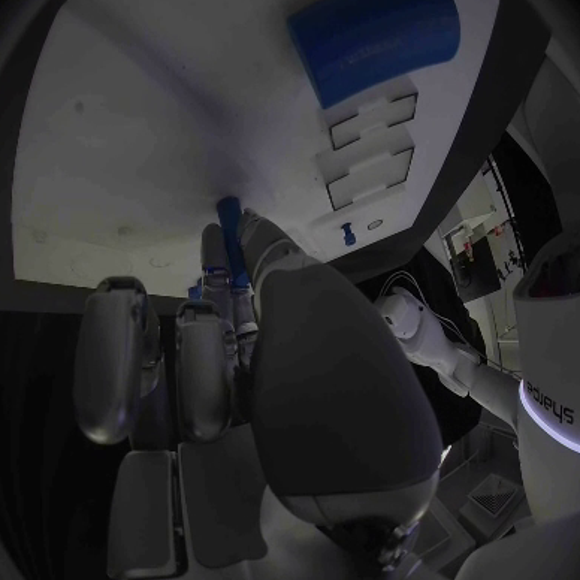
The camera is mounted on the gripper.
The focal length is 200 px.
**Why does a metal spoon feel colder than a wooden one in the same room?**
Metal conducts heat away from your skin faster than wood does.

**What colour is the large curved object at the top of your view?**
It is blue.

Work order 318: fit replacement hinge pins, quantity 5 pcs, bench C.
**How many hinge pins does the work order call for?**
5 pcs

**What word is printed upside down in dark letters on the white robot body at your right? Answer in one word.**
sharpa

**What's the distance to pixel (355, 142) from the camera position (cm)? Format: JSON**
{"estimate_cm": 10.6}

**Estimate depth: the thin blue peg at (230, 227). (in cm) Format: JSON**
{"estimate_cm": 12.3}

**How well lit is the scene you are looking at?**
Rather dim and shadowy.

